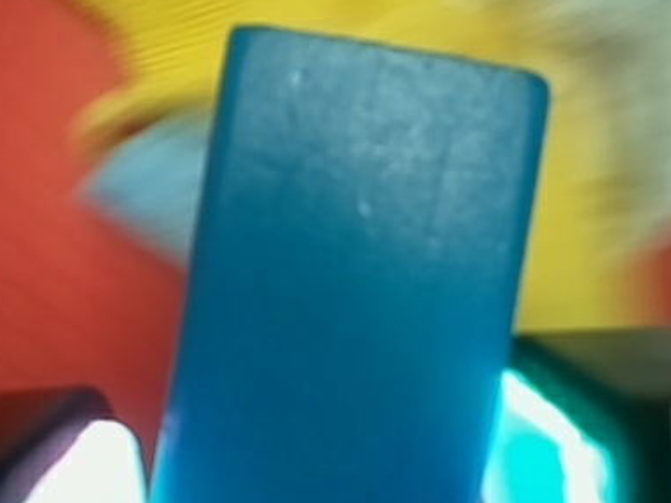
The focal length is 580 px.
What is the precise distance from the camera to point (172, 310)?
13.6 cm

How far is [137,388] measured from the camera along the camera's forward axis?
13.7cm

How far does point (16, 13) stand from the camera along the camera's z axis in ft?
0.414

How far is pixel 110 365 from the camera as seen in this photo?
5.39 inches

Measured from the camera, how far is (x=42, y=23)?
0.417ft

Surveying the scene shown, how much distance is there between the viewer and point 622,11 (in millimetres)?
135

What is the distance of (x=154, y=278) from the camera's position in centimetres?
13.5

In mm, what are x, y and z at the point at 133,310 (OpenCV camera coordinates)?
(-48, 14, 136)

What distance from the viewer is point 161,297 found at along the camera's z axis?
0.445 feet

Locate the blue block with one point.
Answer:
(346,353)

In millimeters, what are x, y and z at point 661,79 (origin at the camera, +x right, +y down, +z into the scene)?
(80, -42, 138)
